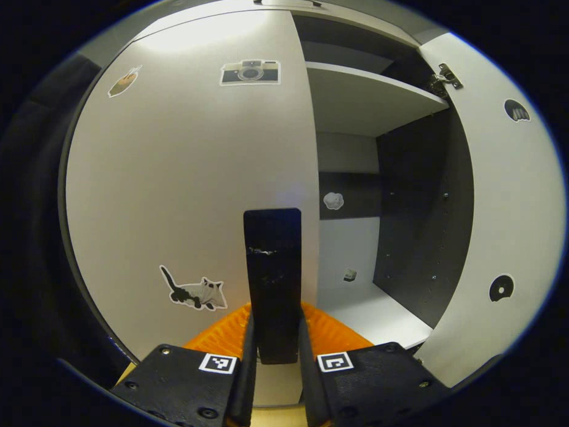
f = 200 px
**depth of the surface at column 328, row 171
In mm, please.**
425

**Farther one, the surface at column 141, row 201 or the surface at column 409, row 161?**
surface at column 409, row 161

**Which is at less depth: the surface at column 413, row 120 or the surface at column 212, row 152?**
surface at column 212, row 152

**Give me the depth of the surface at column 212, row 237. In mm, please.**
123

